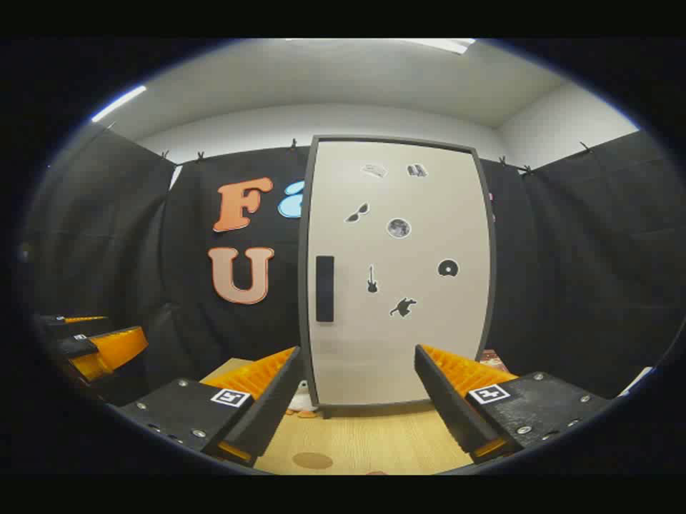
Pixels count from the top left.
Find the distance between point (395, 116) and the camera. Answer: 120.4 cm
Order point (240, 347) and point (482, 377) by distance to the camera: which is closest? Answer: point (482, 377)
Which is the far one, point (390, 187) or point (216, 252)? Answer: point (216, 252)
